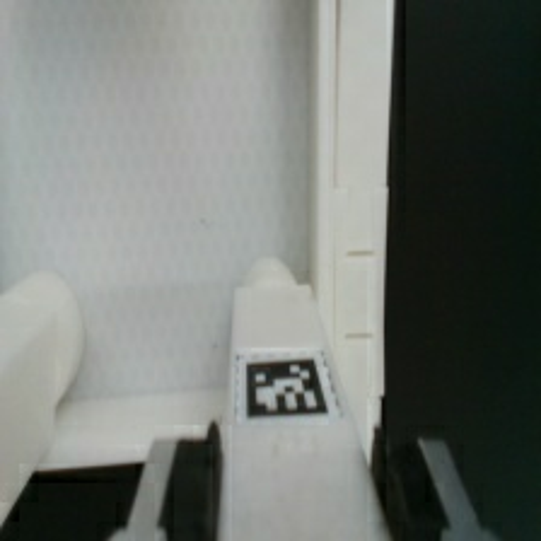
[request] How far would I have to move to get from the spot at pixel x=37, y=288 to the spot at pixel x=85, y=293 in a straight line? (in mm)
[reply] ~20 mm
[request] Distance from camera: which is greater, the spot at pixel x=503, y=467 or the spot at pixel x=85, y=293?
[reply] The farther one is the spot at pixel x=503, y=467.
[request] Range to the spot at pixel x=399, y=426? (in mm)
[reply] 199 mm or so.
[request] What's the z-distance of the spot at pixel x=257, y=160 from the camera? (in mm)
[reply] I'd estimate 176 mm.
